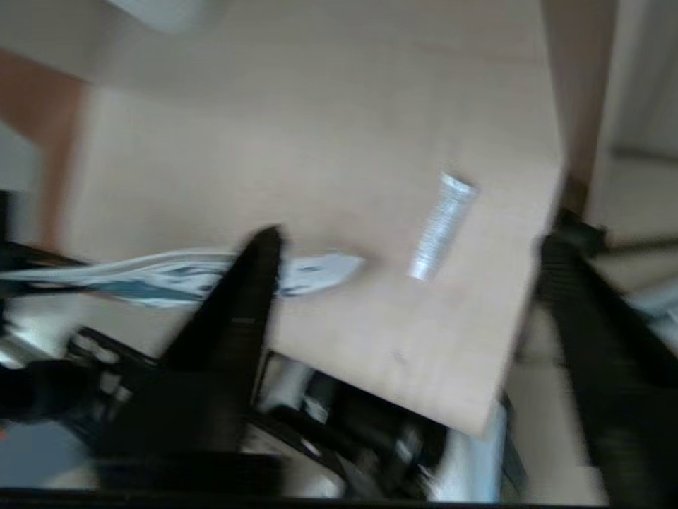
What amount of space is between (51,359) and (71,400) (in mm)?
69

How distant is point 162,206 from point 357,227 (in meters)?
0.218

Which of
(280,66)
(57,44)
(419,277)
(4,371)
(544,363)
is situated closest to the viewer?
(419,277)

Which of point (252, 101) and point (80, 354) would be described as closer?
point (252, 101)

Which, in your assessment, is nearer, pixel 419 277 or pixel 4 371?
pixel 419 277

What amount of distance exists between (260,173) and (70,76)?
0.886 feet

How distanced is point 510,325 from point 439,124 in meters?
0.143

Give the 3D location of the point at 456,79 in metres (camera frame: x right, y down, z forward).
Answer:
(0.080, -0.120, 0.306)

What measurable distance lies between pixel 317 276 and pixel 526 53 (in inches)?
8.09

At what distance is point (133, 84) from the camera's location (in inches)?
19.02

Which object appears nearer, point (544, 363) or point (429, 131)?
point (429, 131)

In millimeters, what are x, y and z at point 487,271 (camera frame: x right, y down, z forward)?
(95, 11, 285)

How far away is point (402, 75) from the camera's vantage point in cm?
32.8

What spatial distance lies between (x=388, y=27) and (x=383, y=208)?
13.6 centimetres

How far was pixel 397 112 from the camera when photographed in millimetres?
328

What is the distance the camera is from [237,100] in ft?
1.356

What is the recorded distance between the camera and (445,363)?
0.969 ft

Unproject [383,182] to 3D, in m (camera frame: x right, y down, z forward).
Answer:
(0.033, -0.053, 0.330)

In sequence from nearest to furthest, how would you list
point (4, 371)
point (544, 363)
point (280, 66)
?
point (280, 66) < point (4, 371) < point (544, 363)

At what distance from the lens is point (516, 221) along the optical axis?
277 millimetres

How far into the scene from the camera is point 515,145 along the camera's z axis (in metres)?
0.281

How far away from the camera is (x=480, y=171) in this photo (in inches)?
11.48

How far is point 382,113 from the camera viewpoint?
33.5cm
